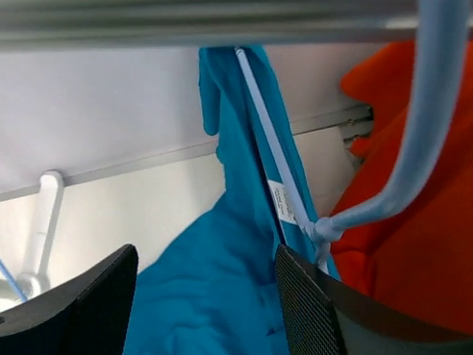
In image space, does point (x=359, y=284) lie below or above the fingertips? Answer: below
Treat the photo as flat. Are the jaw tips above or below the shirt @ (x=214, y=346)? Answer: above
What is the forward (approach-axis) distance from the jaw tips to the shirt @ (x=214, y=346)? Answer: 0.082 metres
